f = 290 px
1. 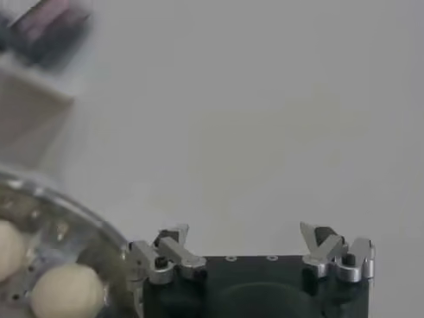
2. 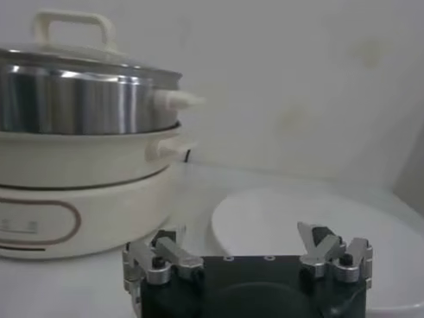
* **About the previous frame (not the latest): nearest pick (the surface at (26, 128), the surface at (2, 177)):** surface at (2, 177)
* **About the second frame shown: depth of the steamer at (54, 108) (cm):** 28.1
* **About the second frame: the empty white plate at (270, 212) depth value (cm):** 48.8
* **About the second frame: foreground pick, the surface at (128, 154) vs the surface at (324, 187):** surface at (128, 154)
